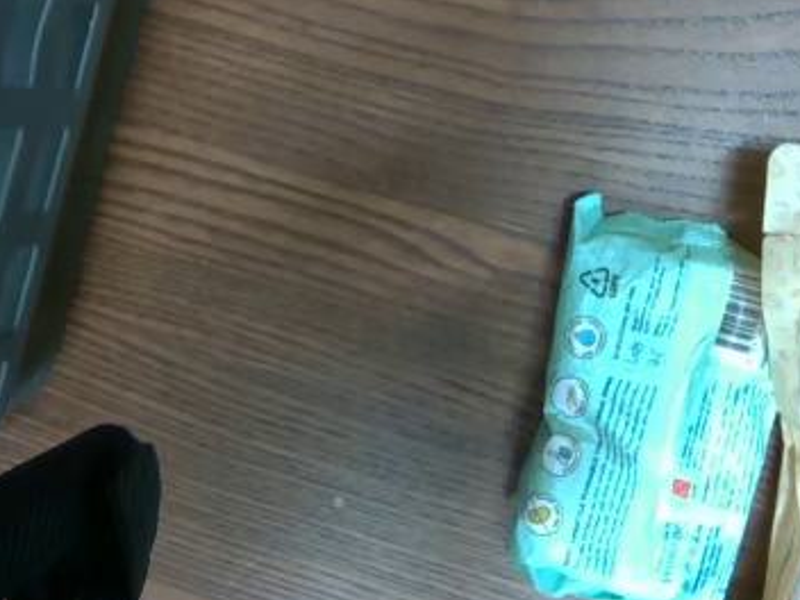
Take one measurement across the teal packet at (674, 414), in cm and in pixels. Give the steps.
True size ~ 6.9 cm
Edge pixels: (548, 390), (766, 433)
Apparent size = sqrt((766 - 548)**2 + (433 - 390)**2) = 222 px
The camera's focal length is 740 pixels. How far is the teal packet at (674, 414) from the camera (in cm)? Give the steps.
Depth = focal length * true size / apparent size = 740 * 6.9 / 222 = 23.0 cm
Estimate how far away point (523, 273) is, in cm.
25.2
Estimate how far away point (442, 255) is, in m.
0.254
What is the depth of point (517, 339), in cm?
25.4
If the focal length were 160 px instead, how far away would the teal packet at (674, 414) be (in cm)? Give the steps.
Depth = focal length * true size / apparent size = 160 * 6.9 / 222 = 5.0 cm
